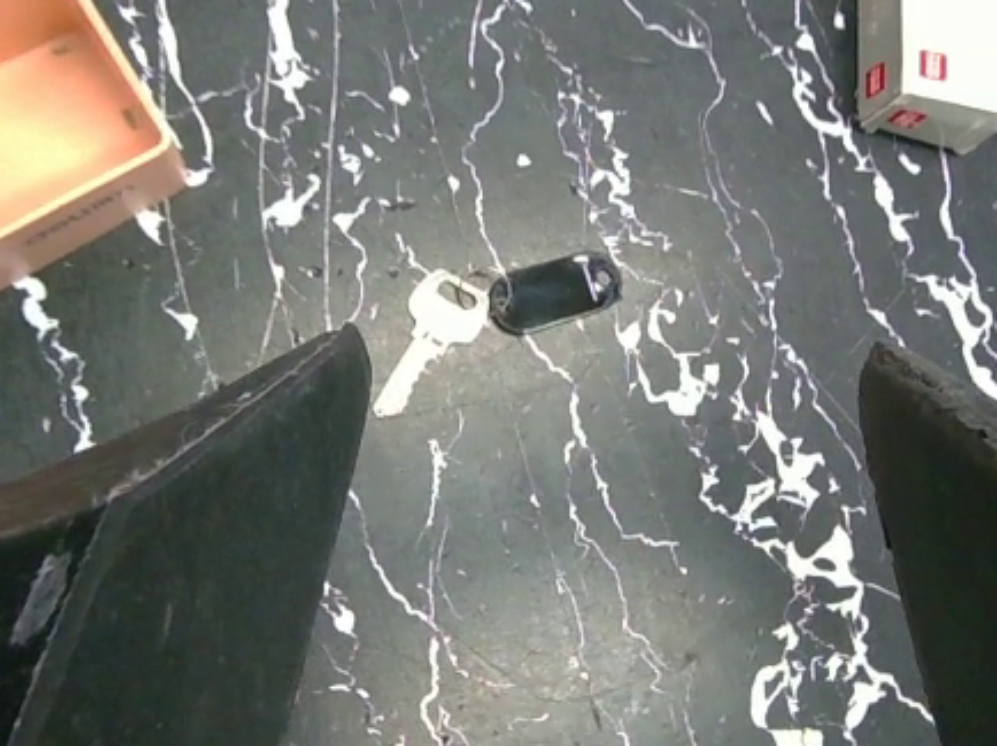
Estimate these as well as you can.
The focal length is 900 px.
Q: Measure how far the small pale silvery key is from the gripper's fingertips. (Unit: centimeters) Write numbers in words.
A: sixteen centimetres
Q: The small white rectangular box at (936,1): left or right of the hand?
A: right
Q: In order to align with the orange slotted organiser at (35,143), should the arm translate left or right?
A: left
